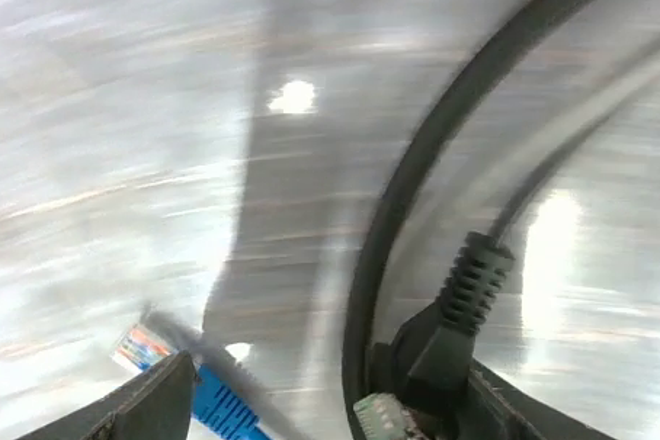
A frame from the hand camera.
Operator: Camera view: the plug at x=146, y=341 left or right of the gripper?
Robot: Easy: left.
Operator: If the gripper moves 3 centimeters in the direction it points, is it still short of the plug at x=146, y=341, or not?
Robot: No
